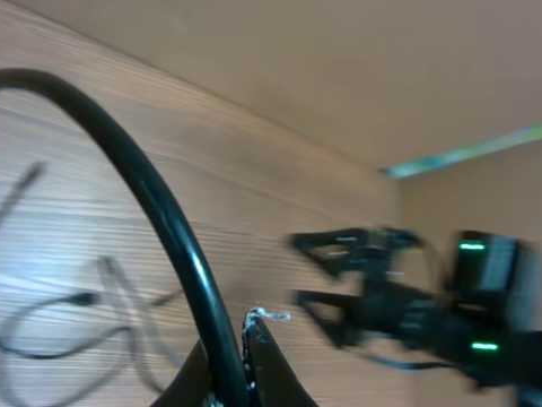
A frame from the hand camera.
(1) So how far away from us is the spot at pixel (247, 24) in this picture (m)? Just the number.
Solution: 0.546
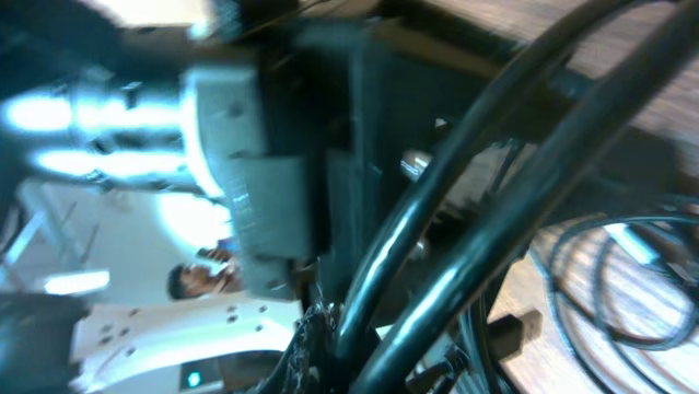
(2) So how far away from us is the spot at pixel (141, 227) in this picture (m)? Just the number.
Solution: 2.883
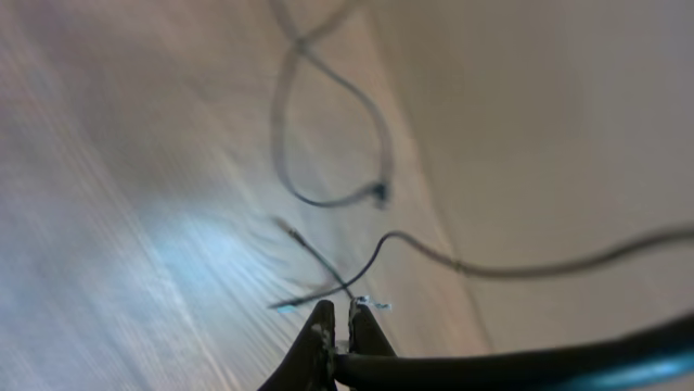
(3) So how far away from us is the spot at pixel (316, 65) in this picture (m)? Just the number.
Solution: 0.462
